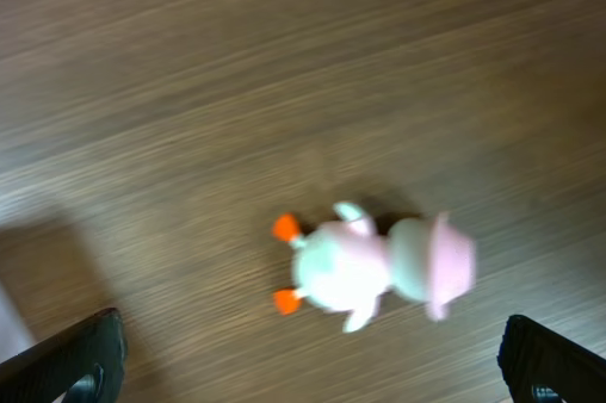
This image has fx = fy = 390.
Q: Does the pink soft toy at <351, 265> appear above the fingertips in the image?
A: yes
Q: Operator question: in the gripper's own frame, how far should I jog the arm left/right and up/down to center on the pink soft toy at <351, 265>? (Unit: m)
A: right 0.017 m; down 0.060 m
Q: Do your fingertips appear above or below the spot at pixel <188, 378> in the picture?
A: above
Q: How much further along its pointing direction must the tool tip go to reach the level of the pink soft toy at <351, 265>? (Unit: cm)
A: around 10.9 cm
